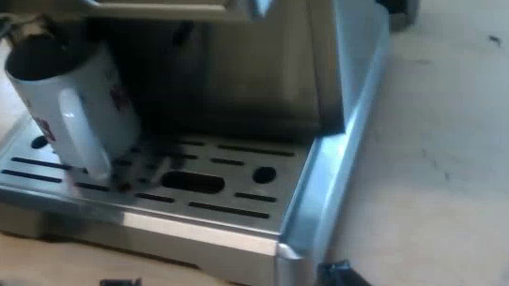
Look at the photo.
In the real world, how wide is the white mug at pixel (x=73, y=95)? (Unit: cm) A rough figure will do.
7
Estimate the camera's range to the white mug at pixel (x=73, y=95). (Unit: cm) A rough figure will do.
43
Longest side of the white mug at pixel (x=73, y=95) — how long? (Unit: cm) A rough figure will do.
11
